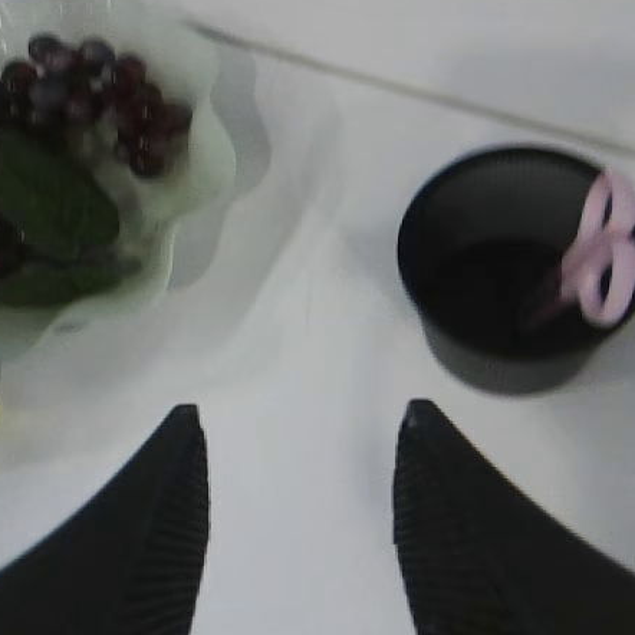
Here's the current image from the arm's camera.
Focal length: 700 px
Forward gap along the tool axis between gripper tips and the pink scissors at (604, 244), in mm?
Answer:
106
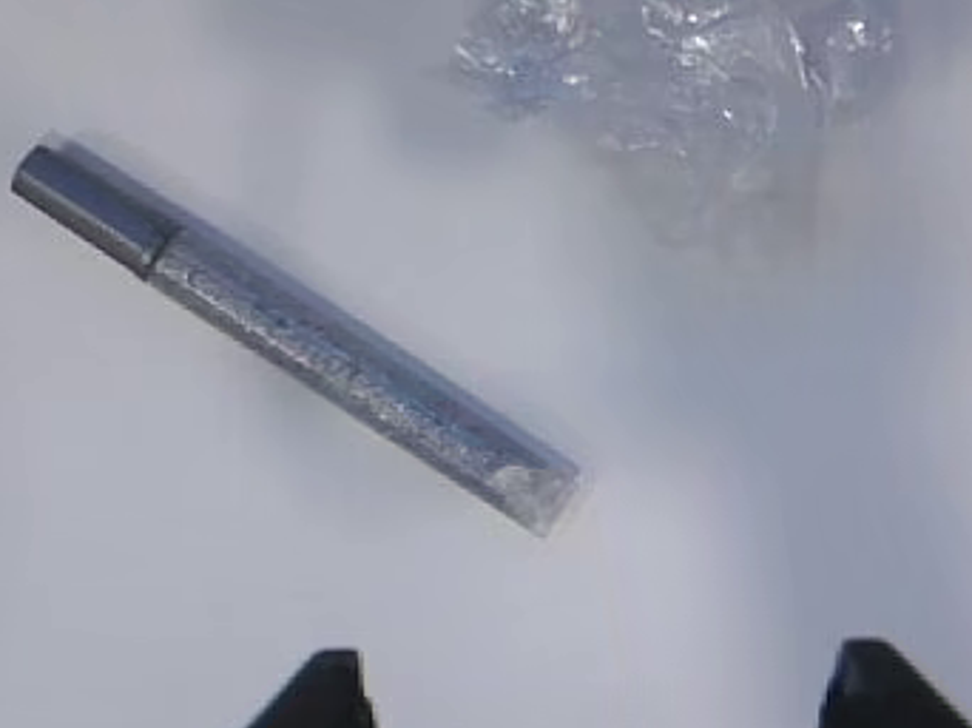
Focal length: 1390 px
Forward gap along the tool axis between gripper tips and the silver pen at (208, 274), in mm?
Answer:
174
